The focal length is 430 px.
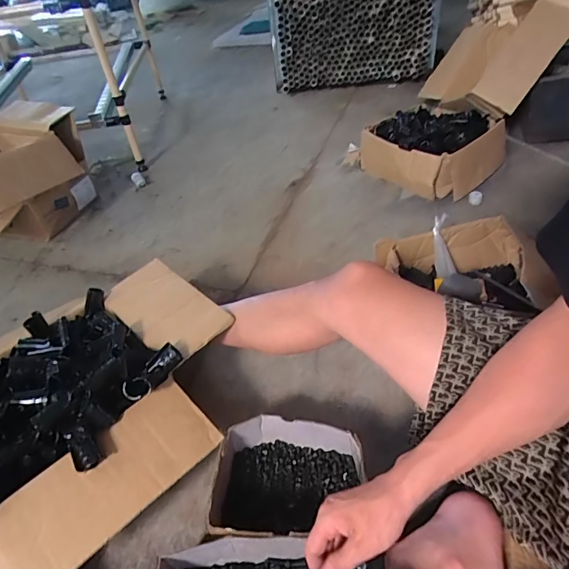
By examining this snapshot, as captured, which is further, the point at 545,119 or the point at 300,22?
the point at 300,22

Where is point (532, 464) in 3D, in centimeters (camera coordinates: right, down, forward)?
(25.9, 18.8, 44.5)

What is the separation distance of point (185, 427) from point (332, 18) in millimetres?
1883

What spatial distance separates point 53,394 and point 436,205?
1030 millimetres

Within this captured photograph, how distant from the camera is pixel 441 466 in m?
0.427

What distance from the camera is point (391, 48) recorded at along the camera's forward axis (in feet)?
6.223

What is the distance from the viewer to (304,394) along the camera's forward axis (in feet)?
2.555

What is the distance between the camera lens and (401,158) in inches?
48.47

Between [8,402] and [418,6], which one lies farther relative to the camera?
[418,6]

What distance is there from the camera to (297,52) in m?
1.909

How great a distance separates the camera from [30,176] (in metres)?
1.108

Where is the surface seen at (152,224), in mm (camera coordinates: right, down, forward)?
(-397, -181, 1287)

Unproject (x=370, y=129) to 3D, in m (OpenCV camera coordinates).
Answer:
(0.261, -0.473, 1.299)

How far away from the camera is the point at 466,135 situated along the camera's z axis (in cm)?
121.3

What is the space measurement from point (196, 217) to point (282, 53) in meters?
1.040

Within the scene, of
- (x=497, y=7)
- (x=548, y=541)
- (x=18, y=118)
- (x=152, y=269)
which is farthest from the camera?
(x=497, y=7)

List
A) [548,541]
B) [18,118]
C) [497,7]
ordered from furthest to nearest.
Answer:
[497,7] → [18,118] → [548,541]

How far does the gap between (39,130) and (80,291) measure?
0.584m

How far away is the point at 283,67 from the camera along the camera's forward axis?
6.241 feet

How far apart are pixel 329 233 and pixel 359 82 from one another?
1167 mm

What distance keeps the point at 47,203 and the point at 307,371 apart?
895mm

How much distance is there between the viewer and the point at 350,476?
2.064 feet
